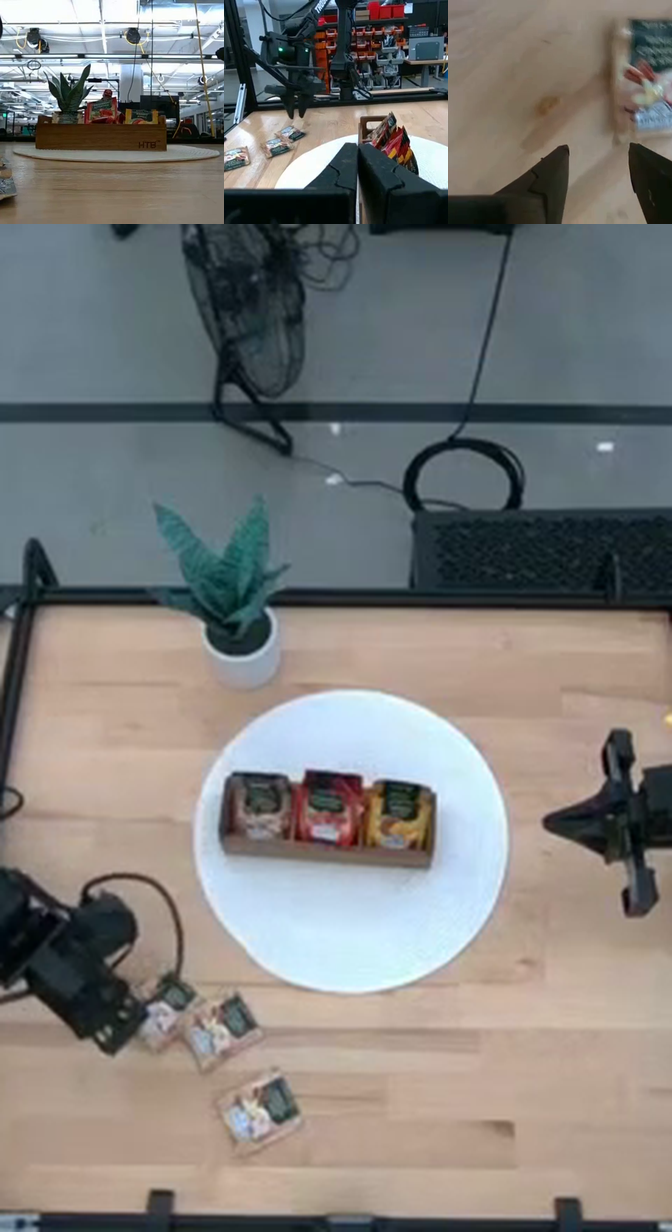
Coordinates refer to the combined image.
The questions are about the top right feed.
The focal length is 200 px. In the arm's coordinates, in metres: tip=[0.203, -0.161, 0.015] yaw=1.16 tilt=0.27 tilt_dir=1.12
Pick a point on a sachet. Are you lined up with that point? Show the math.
Sachet: at (655, 81)
Going straight down, the gripper lands at: (582, 129)
Gap right in the picture ≈ 0.050 m
Gap up in the picture ≈ 0.030 m
Picture right, in the arm's axes = (cos(yaw), sin(yaw)) = (cos(1.16), sin(1.16)) = (0.399, 0.917)
Picture up, in the arm's axes = (-sin(yaw), cos(yaw)) = (-0.917, 0.399)
Move = gap right × picture right + gap up × picture up = 0.050 × (0.399, 0.917) + 0.030 × (-0.917, 0.399) = (-0.008, 0.058) m
New position = tip + move = (0.203, -0.161) + (-0.008, 0.058) = (0.195, -0.103) m
Length of the move = √((-0.008)² + 0.058²) = 0.059 m
Lined up (within 0.02 m)? 0.059 ≥ 0.02, so no
